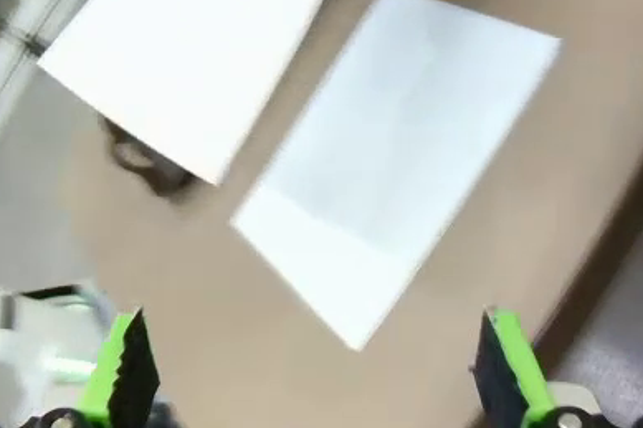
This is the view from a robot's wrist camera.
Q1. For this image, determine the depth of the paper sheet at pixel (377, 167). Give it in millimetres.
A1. about 516mm

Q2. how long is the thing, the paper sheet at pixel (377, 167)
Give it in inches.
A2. about 11.6in

